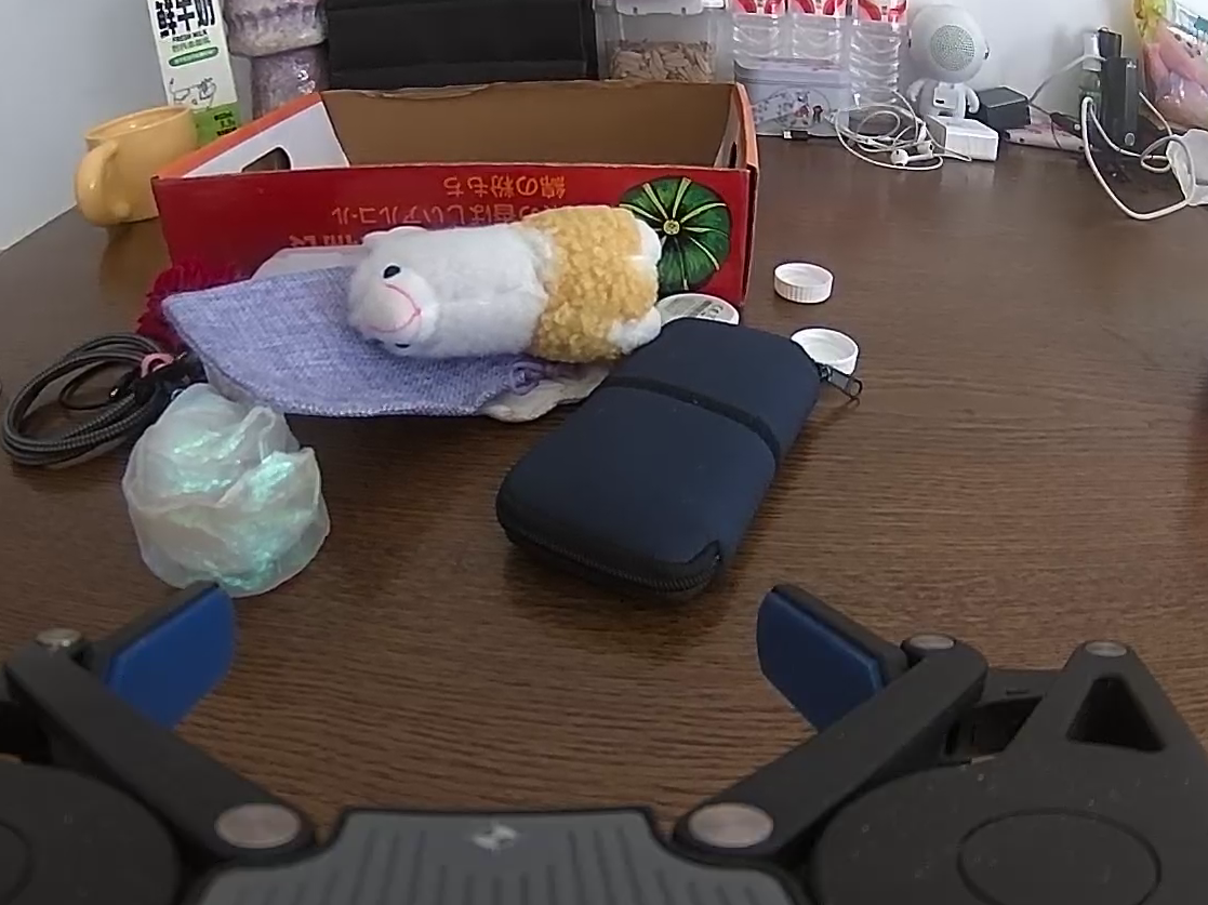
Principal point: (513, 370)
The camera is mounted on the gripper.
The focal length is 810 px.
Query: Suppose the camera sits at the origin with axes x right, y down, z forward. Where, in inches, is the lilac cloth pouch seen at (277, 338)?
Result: (-3.2, -0.9, 11.4)
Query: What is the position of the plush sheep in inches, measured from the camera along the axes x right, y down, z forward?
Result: (0.9, -1.6, 11.2)
